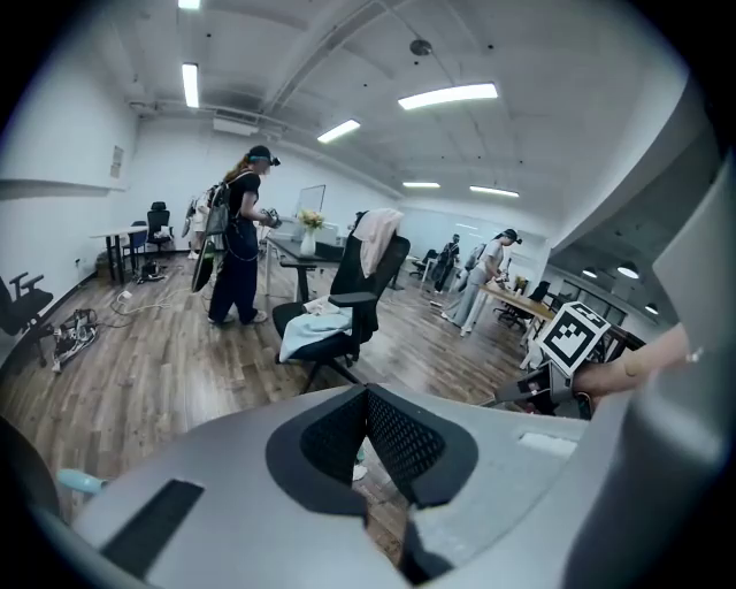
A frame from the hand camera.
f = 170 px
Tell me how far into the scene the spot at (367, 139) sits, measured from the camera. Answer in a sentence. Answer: In camera coordinates, the spot at (367, 139) has a depth of 3.72 m.
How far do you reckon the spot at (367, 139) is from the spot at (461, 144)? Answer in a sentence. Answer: Going straight from the spot at (367, 139) to the spot at (461, 144) covers 2.39 m.
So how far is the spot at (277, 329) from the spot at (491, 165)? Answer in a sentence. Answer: The vector from the spot at (277, 329) to the spot at (491, 165) has a length of 5.67 m.
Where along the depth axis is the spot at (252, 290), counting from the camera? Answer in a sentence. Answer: The spot at (252, 290) sits 1.39 m from the camera.
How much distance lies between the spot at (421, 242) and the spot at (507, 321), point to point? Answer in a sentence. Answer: As the crow flies, the spot at (421, 242) to the spot at (507, 321) is 3.55 m.
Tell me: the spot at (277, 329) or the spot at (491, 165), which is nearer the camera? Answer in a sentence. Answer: Comparing the spot at (277, 329) with the spot at (491, 165), the nearer to the camera is the spot at (277, 329).
